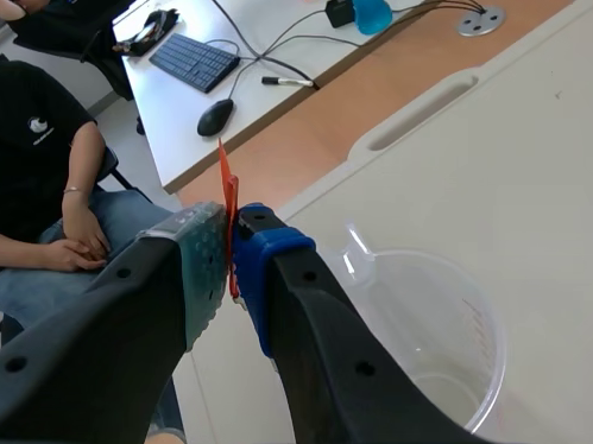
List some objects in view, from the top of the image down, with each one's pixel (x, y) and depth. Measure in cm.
- black keyboard: [201, 65], 112.5 cm
- black computer mouse: [216, 116], 92.7 cm
- clear plastic beaker: [423, 308], 27.8 cm

